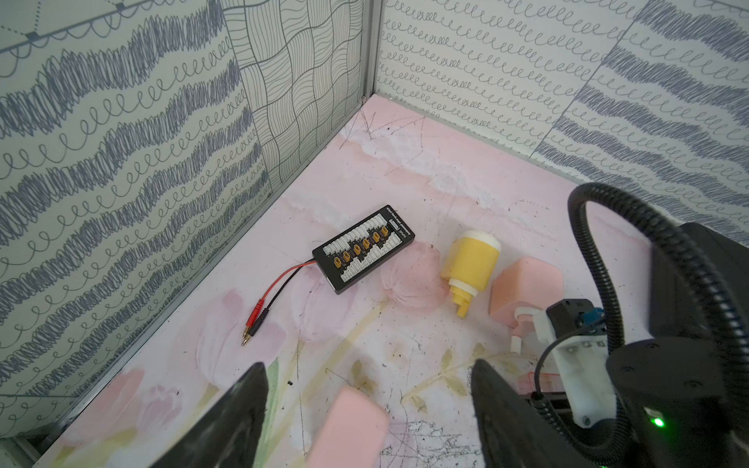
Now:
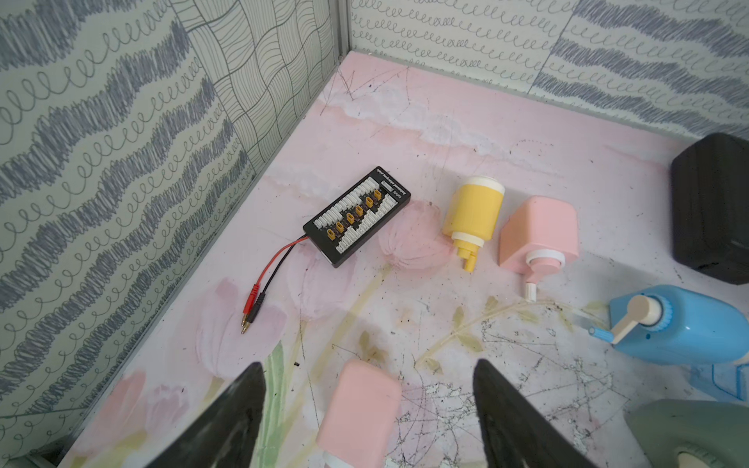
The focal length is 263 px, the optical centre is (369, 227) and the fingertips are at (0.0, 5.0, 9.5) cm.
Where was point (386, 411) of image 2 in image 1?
[373, 441]
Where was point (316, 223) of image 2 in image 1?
[325, 250]
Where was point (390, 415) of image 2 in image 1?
[376, 445]
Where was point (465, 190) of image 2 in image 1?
[464, 242]
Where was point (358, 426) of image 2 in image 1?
[346, 452]
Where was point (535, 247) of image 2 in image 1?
[523, 304]
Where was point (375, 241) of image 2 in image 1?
[377, 275]
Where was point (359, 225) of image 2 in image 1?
[365, 257]
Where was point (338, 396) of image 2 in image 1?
[330, 418]
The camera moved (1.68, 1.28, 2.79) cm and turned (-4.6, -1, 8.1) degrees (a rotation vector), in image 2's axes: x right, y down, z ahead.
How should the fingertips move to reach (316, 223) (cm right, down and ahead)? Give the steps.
Same point in image 1: (325, 250)
Lens distortion: small
Without the rotation = (325, 250) rotated by (4.6, 1, -8.1) degrees = (332, 234)
Disparity in x = 332 - 316 = 16 px
Pixels from centre = 332 - 369 = -37 px
Depth = (focal length * move right - pixels from centre * move ahead) / disparity = (263 * 1.68 - (-37) * 2.79) / 16 = (441.84 - (-103.23)) / 16 = 545.07 / 16 = 34.1 cm
Right of the camera = (x - centre x) * depth / focal length = (316 - 369) * 34.1 / 263 = -6.9 cm
Down from the camera = (y - centre y) * depth / focal length = (223 - 227) * 34.1 / 263 = -0.5 cm
From the fingertips = (right, down, depth) - fingertips = (-6.9, -0.5, 34.1) - (0.0, 5.0, 9.5) = (-6.9, -5.5, 24.6) cm
Would closing now pinch that exact spot? no
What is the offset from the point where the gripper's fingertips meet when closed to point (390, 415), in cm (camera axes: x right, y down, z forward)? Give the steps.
Same point in image 1: (376, 445)
Lens distortion: small, but non-square pixels can throw off triangulation
Depth by eye ≈ 20.5 cm
Right of the camera ≈ 1.7 cm
Down from the camera ≈ 13.8 cm
From the fingertips = (right, down, depth) - fingertips = (1.7, 13.8, 20.5) - (0.0, 5.0, 9.5) = (1.7, 8.8, 11.0) cm
Would closing now pinch that exact spot? no
